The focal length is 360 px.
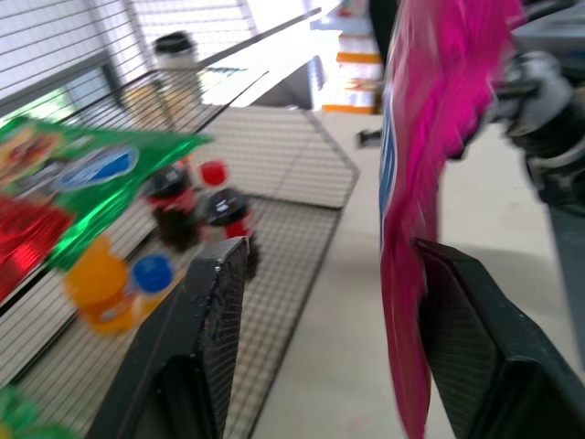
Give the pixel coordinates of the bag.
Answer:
(411, 209)

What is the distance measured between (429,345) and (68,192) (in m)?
0.236

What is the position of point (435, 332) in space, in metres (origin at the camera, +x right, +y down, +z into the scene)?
(0.031, 0.024, 0.079)

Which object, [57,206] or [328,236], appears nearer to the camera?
[57,206]

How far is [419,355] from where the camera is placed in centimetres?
8.4

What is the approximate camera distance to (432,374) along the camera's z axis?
0.079 metres

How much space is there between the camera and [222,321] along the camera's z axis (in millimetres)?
71

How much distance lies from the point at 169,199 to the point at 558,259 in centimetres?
45.6

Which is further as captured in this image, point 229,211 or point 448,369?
point 229,211

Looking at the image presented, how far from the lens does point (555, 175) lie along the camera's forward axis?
13.66 inches

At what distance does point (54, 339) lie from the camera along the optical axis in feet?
1.272

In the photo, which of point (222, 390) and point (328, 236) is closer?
point (222, 390)

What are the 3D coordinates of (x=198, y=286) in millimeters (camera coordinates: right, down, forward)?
(-18, 13, 69)

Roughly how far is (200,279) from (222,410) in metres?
0.025

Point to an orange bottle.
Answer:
[101,288]

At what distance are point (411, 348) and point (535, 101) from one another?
30.2 cm

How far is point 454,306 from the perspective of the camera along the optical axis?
0.071m

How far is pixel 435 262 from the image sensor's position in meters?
0.079

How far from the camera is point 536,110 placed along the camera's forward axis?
0.986 ft
